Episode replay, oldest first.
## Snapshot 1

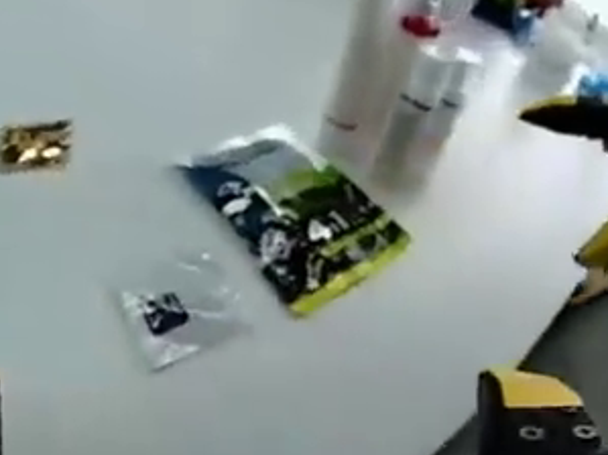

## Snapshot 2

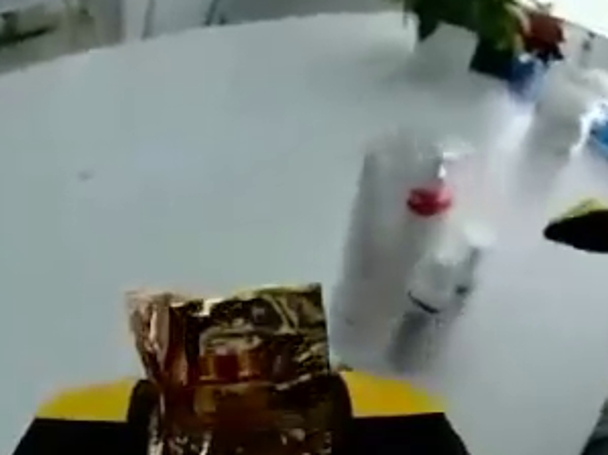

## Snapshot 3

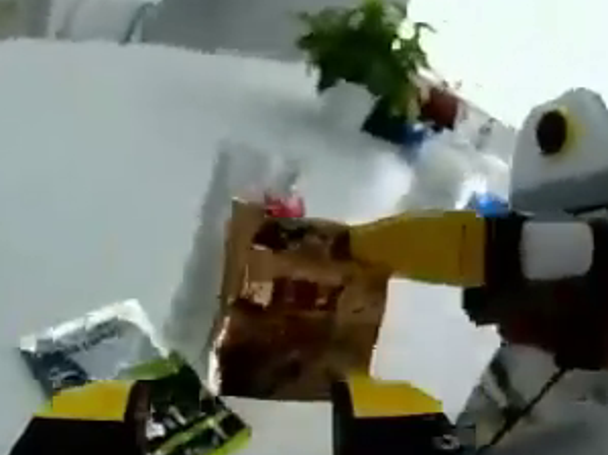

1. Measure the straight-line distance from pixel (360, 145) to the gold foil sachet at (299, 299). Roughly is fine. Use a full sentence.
Pixel (360, 145) and the gold foil sachet at (299, 299) are 38 inches apart.
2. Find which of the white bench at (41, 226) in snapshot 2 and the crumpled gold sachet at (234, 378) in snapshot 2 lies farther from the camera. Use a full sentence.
Measured from the camera, the farther of the white bench at (41, 226) in snapshot 2 and the crumpled gold sachet at (234, 378) in snapshot 2 is the white bench.
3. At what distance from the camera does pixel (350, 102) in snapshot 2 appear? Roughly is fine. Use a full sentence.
The camera sees pixel (350, 102) in snapshot 2 at a depth of 30 inches.
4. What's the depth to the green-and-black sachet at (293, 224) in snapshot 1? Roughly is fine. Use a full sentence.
The depth of the green-and-black sachet at (293, 224) in snapshot 1 is 12 inches.
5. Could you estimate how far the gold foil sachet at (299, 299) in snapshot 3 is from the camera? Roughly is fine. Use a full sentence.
The scene depth at the gold foil sachet at (299, 299) in snapshot 3 is 5 inches.
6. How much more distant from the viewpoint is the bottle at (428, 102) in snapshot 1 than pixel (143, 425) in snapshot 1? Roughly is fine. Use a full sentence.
Along the optical axis, the bottle at (428, 102) in snapshot 1 is offset behind pixel (143, 425) in snapshot 1 by 5 inches.
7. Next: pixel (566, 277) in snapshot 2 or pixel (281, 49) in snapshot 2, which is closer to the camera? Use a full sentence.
In the comparison between pixel (566, 277) in snapshot 2 and pixel (281, 49) in snapshot 2, the closer to the camera is pixel (566, 277) in snapshot 2.
